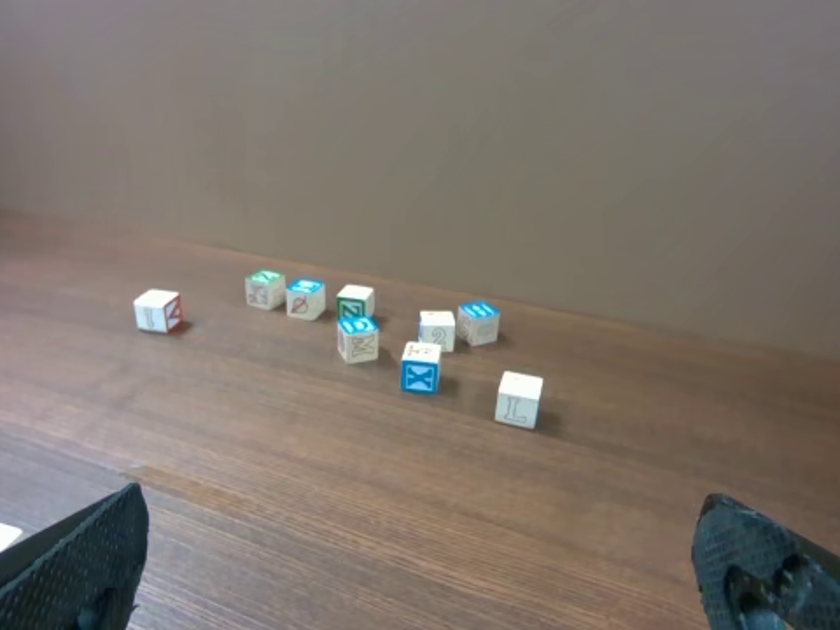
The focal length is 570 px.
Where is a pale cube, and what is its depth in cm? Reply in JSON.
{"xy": [436, 321], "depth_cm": 52.3}
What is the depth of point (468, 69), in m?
0.561
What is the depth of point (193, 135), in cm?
69.8
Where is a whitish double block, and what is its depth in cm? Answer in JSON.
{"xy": [359, 331], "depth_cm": 49.1}
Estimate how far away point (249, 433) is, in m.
0.405
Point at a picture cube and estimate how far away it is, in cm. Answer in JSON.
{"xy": [518, 392], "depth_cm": 42.3}
